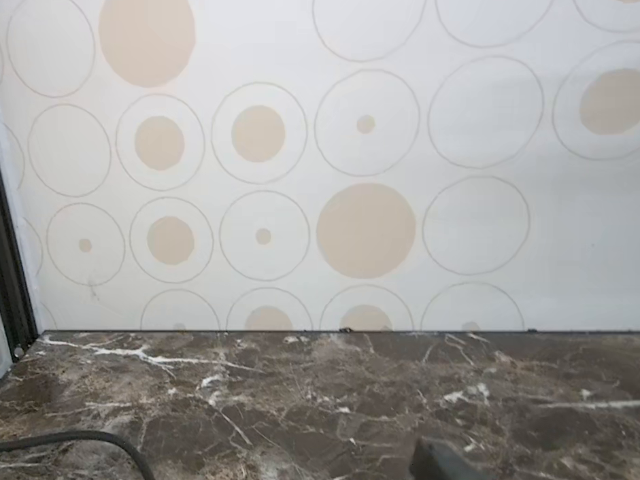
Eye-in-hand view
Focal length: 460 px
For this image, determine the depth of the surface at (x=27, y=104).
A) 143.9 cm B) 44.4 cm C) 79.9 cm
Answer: B) 44.4 cm
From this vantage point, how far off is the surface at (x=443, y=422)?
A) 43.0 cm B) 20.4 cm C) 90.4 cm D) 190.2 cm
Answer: A) 43.0 cm
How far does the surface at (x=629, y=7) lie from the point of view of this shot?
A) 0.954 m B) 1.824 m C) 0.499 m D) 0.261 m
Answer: C) 0.499 m
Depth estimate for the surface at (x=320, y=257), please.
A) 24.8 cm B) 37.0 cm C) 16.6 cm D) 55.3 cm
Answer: D) 55.3 cm
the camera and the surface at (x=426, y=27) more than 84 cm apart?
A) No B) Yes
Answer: A) No
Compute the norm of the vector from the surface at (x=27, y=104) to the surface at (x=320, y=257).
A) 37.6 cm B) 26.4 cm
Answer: A) 37.6 cm
